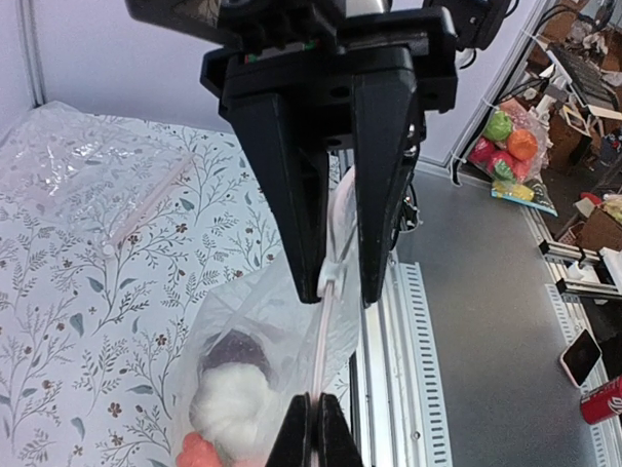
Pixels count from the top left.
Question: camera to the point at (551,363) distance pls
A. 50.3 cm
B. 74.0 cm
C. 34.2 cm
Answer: A.

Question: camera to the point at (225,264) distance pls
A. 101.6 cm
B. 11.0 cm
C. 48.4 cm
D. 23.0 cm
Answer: C.

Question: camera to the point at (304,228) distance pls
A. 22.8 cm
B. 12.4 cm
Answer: B.

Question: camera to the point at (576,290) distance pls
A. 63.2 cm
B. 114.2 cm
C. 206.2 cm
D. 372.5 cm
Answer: A.

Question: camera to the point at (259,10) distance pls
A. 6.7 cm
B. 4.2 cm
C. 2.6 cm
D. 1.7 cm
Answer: A.

